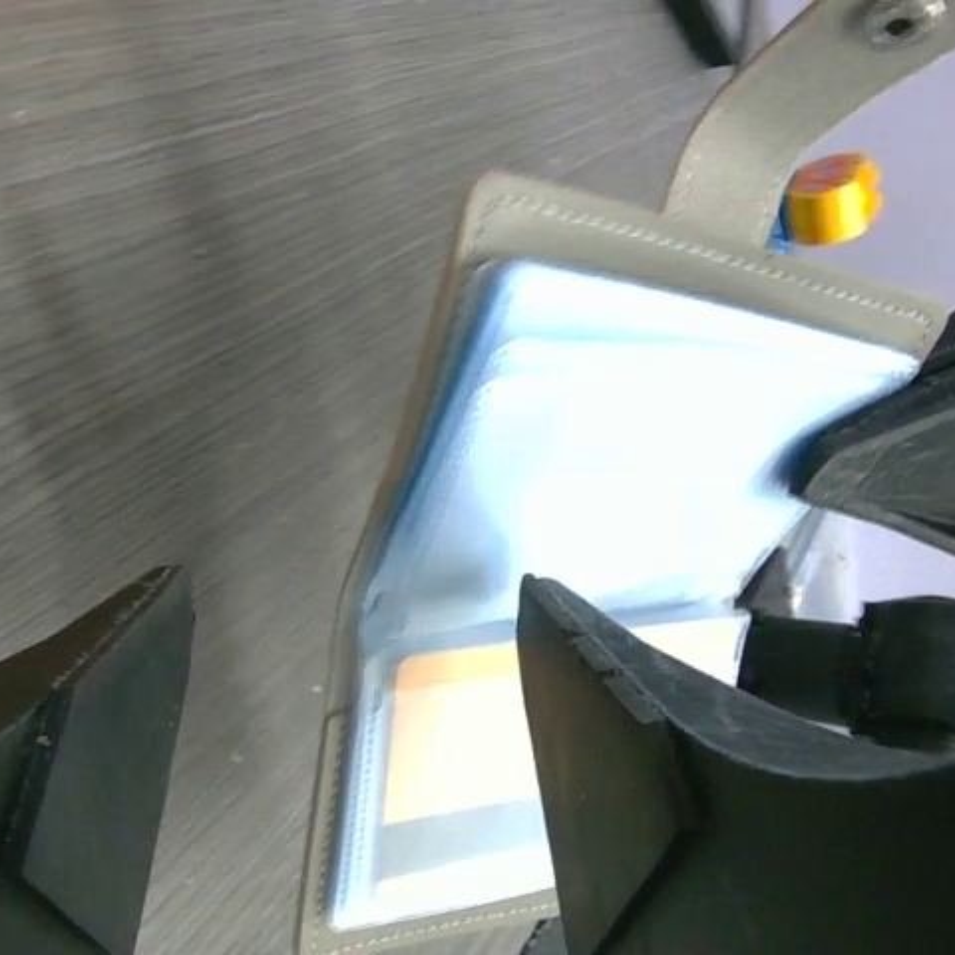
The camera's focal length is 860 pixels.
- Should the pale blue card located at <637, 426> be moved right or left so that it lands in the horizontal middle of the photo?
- Left.
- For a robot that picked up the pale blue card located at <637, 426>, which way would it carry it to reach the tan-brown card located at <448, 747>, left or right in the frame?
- Left.
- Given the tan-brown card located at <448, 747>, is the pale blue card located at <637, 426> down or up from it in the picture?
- Up.
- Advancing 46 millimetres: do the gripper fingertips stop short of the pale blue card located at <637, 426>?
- No.
